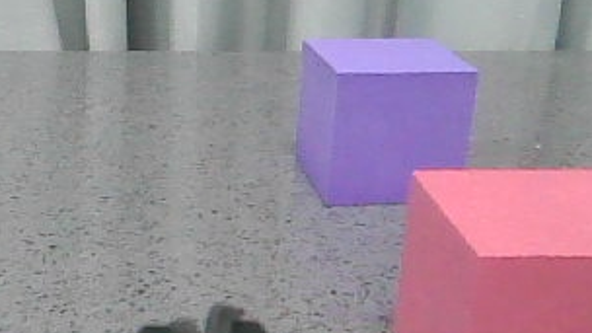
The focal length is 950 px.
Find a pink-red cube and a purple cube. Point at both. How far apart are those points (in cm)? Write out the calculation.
Pink-red cube: pixel (550, 298), depth ≈ 24.2 cm
Purple cube: pixel (384, 100), depth ≈ 39.7 cm
Offset across the image ≈ 6.1 cm
Depth offset = 39.7 - 24.2 = 15.5 cm
Straight-line distance = sqrt(offset across the image^2 + depth offset^2) = sqrt(6.1^2 + 15.5^2) = 16.7 cm
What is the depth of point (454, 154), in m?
0.409
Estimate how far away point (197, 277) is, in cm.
34.8
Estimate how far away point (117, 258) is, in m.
0.360
